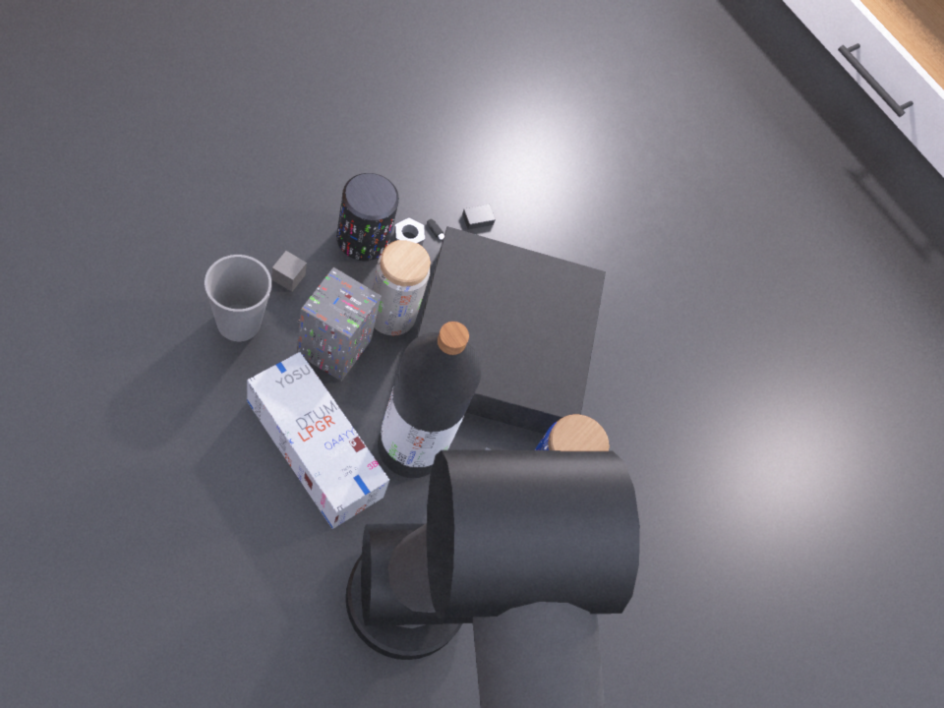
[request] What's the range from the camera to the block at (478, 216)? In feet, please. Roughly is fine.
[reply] 5 ft
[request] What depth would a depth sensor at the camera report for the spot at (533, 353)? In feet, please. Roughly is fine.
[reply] 4 ft
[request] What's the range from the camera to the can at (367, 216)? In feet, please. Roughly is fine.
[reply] 4 ft
